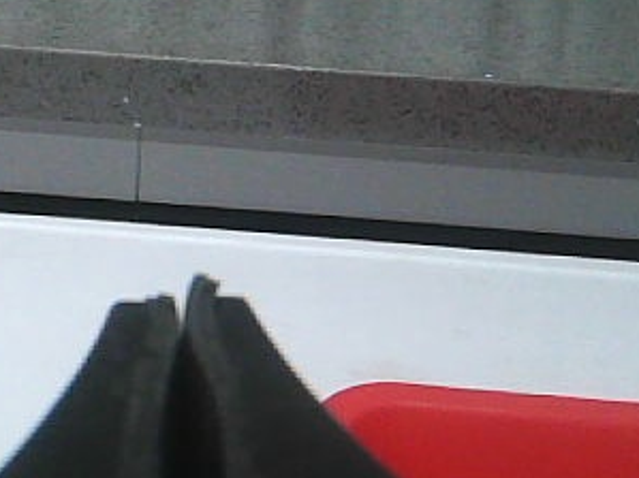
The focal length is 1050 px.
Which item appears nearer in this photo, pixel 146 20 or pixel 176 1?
pixel 146 20

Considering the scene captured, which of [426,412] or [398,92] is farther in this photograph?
[398,92]

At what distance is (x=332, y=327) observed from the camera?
1.650 ft

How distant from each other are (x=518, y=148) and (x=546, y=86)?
0.04 metres

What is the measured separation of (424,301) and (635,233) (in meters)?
0.14

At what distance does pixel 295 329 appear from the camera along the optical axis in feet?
1.63

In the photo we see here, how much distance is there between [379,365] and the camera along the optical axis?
0.48 meters

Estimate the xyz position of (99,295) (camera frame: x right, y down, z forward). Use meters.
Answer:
(-0.106, 0.028, 0.502)

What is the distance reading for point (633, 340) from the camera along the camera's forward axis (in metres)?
0.53

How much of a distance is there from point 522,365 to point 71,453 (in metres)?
0.42

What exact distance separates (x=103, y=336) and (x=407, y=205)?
0.48m

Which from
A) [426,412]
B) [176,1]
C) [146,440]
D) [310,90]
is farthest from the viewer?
[176,1]

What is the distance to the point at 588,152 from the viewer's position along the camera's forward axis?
56.1 centimetres

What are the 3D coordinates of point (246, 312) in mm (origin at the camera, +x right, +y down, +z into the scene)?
(-8, 8, 118)

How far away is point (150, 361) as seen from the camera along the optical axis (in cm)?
10.6

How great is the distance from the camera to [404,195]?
22.88 inches

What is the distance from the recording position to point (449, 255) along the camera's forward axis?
22.82 inches

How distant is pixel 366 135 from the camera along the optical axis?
0.55 metres

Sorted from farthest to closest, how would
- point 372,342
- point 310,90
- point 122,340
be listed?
point 310,90 → point 372,342 → point 122,340

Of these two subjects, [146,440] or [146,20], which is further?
[146,20]

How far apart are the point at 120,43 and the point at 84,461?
47.8cm

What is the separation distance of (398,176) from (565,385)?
14.5 cm

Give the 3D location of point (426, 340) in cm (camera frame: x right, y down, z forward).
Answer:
(4.8, 4.6, 50.4)
